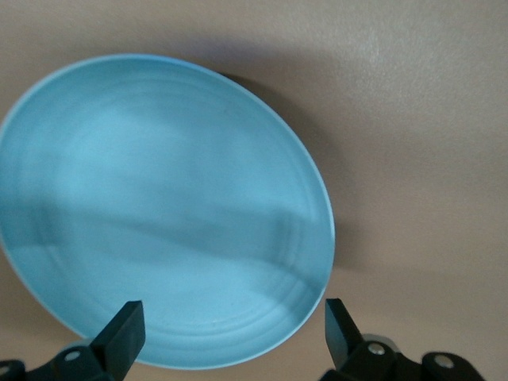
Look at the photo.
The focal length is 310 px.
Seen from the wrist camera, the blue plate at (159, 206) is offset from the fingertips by 4.9 cm to the left.
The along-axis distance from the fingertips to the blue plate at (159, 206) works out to 3.2 cm.
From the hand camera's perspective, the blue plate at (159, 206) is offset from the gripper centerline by 4.7 cm up.
